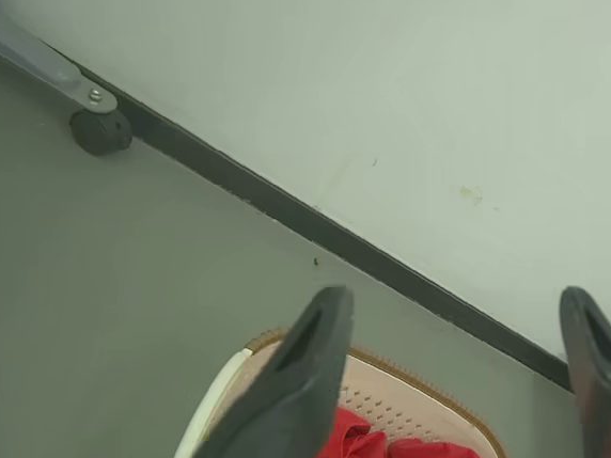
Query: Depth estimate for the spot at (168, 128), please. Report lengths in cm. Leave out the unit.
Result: 73.6
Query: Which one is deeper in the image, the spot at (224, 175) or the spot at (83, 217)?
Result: spot at (224, 175)
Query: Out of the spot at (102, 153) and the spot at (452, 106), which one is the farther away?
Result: spot at (102, 153)
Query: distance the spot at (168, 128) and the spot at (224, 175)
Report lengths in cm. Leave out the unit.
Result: 8.7
